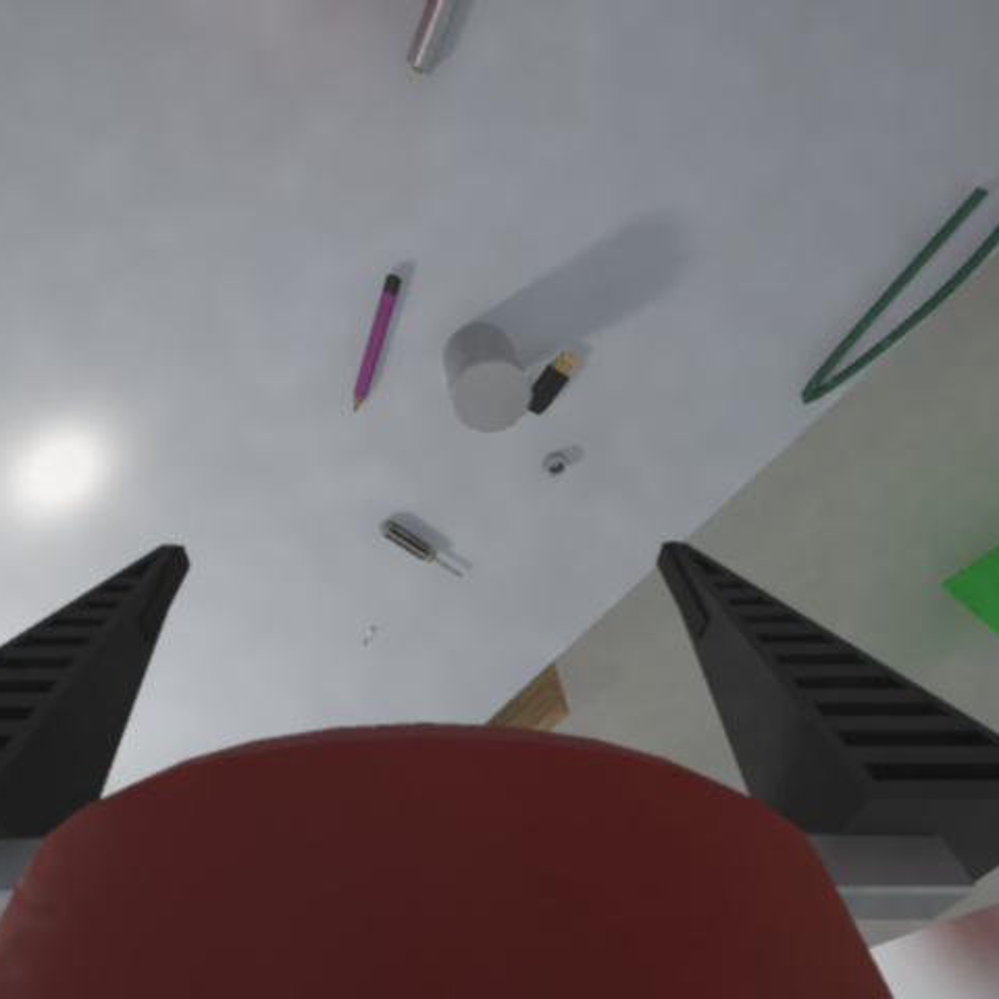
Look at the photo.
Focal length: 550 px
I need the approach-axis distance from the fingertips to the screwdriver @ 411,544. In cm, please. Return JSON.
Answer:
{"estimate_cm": 25.3}
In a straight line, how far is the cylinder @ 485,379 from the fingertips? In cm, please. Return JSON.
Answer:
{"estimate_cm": 21.6}
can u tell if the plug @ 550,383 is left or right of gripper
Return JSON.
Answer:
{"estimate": "right"}
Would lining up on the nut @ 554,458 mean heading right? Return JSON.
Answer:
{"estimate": true}
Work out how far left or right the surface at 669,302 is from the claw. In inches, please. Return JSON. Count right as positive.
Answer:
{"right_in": 6.2}
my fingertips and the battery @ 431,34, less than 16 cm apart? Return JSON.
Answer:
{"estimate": false}
